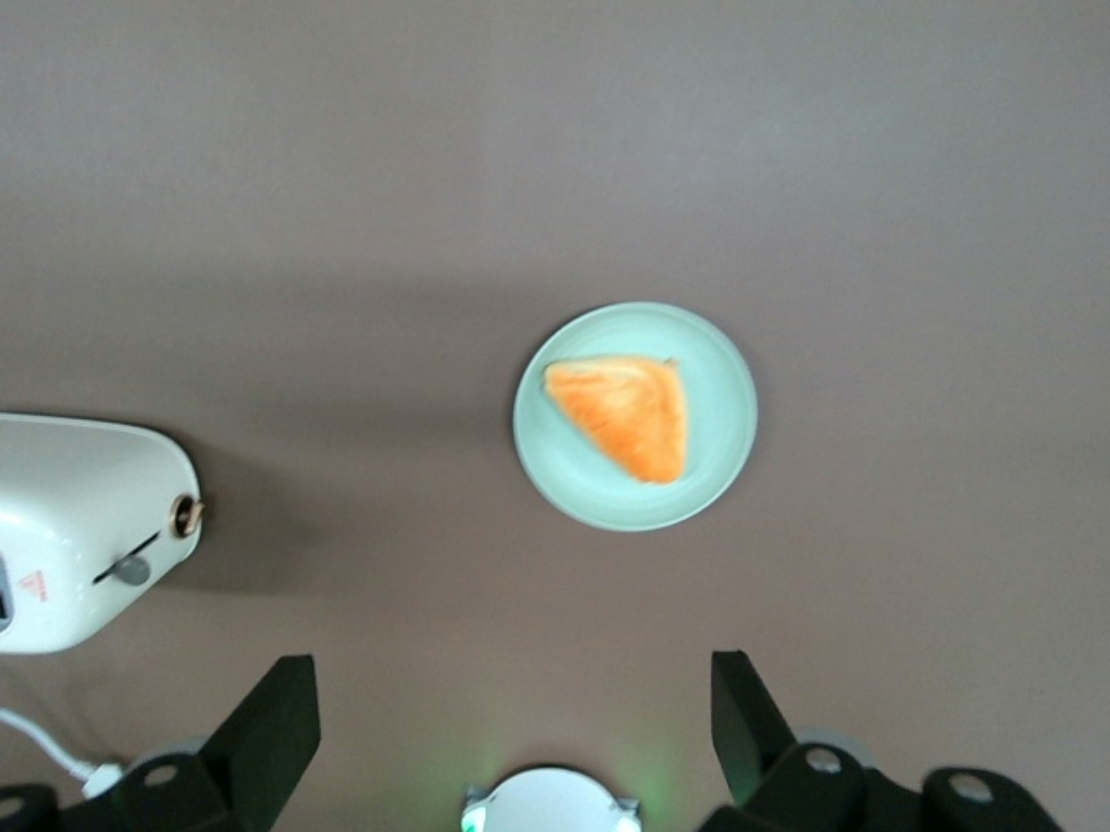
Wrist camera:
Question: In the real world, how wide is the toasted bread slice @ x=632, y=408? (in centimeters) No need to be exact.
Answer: approximately 10 cm

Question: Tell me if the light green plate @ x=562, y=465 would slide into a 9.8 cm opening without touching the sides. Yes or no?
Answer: no

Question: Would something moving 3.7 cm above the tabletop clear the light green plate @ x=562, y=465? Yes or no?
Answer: yes

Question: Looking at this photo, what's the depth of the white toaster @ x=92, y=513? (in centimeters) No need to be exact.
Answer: approximately 48 cm

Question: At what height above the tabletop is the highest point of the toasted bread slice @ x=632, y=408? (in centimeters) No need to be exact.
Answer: approximately 4 cm

